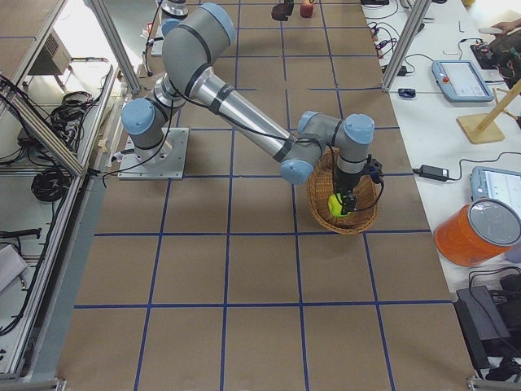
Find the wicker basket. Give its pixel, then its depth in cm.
(321, 183), 114.4 cm
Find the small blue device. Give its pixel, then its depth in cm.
(403, 92), 149.8 cm
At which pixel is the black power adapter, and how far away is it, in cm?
(436, 173), 125.0 cm
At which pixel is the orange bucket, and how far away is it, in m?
(473, 233), 0.928 m
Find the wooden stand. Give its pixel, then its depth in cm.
(481, 128), 136.7 cm
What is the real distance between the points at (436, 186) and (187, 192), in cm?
101.4
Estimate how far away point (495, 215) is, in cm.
94.9
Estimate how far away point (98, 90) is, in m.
2.358
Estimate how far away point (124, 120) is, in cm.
102.2
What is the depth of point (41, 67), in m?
2.195
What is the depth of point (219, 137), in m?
1.279
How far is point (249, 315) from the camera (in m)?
0.931
